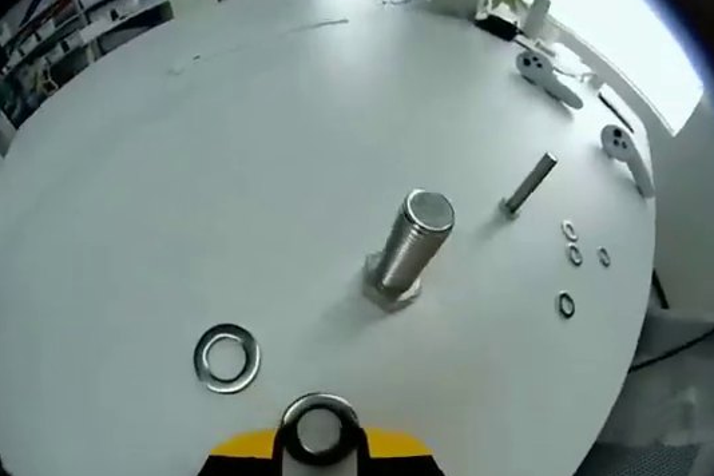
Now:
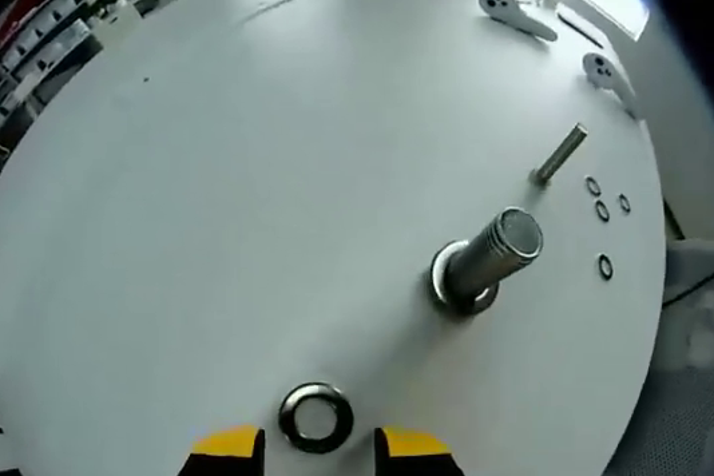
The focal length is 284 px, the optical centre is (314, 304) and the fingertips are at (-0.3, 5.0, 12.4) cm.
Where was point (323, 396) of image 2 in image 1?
[238, 340]
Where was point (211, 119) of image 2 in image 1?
[236, 106]
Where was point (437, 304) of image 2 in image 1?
[371, 291]
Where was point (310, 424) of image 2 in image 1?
[222, 364]
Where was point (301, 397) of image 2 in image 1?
[220, 336]
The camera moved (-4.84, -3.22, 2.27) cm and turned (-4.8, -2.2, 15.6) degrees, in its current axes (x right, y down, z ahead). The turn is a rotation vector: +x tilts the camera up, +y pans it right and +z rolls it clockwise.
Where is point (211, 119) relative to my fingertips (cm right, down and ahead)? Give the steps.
Match in image 1: (236, 106)
Lens distortion: too large to triangulate
Depth ≈ 18.1 cm
Right of the camera ≈ -8.2 cm
Down from the camera ≈ -14.8 cm
Offset = (right, down, depth) − fingertips = (-8.2, -14.8, 18.1) − (-0.3, 5.0, 12.4) = (-7.9, -19.8, 5.7) cm
Would the fingertips close on that exact spot? no
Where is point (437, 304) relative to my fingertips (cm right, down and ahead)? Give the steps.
Match in image 1: (371, 291)
Lens distortion: too large to triangulate
Depth ≈ 13.4 cm
Right of the camera ≈ 6.2 cm
Down from the camera ≈ 0.0 cm
Offset = (right, down, depth) − fingertips = (6.2, 0.0, 13.4) − (-0.3, 5.0, 12.4) = (6.5, -5.0, 1.0) cm
Would the fingertips close on that exact spot? no
